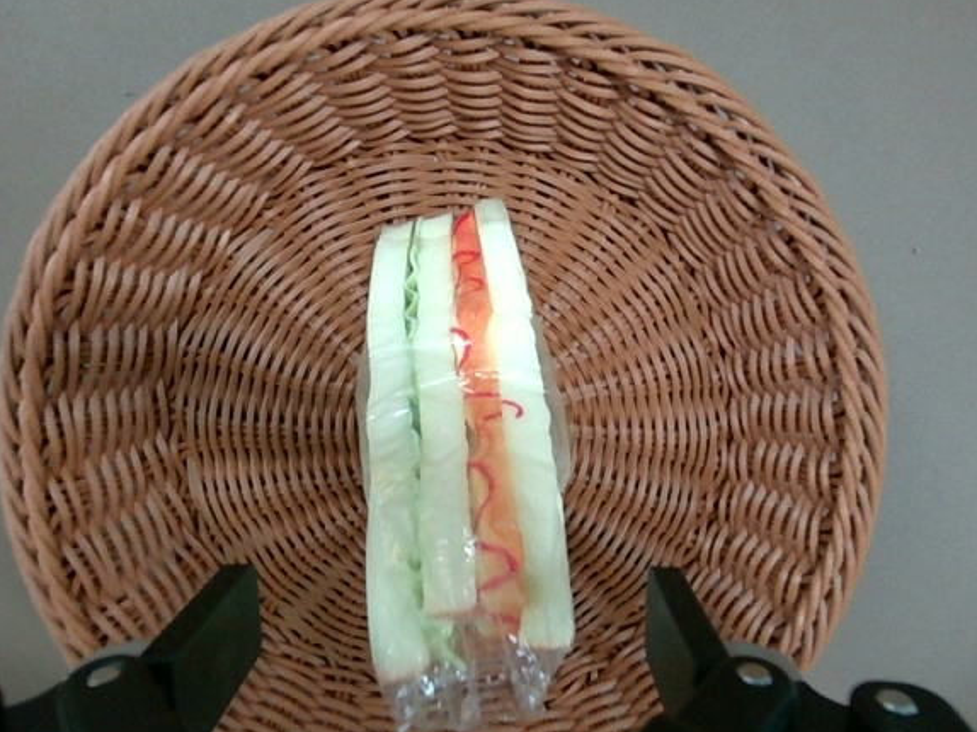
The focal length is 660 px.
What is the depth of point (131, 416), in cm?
24.2
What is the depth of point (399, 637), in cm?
14.5
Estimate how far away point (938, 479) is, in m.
0.285
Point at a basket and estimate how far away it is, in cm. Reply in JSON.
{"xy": [179, 434], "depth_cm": 25.9}
